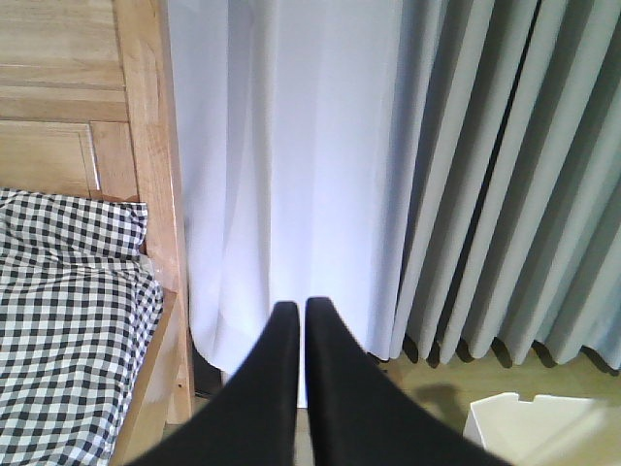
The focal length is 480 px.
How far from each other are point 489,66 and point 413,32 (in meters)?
0.187

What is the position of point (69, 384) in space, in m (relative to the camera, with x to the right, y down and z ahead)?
(-0.284, 0.213, 0.599)

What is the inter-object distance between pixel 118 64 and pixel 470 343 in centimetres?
113.8

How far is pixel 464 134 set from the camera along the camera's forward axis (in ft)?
3.511

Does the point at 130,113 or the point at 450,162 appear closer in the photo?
the point at 130,113

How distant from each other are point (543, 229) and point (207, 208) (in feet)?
2.713

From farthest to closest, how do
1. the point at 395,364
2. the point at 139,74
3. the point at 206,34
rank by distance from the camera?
the point at 395,364, the point at 206,34, the point at 139,74

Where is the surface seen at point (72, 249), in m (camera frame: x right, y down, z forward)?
(-0.380, 0.061, 0.809)

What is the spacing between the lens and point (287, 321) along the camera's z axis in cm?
10.4

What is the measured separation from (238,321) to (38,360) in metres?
0.451

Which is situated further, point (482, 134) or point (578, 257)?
point (578, 257)

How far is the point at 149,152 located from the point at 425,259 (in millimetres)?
749

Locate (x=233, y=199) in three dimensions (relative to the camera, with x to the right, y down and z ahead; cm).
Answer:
(-13.5, -2.7, 97.5)

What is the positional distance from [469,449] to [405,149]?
1002mm

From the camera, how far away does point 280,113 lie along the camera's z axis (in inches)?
33.62

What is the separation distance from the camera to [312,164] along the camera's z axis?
0.937 metres

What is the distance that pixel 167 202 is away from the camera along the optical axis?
2.806 ft

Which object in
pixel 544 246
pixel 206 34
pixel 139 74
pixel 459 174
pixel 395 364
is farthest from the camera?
pixel 395 364

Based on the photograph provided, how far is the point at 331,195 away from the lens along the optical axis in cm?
96.3

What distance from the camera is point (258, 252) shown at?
38.74 inches

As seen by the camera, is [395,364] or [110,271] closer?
[110,271]

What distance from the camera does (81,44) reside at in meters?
0.729

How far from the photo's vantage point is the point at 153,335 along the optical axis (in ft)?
2.702
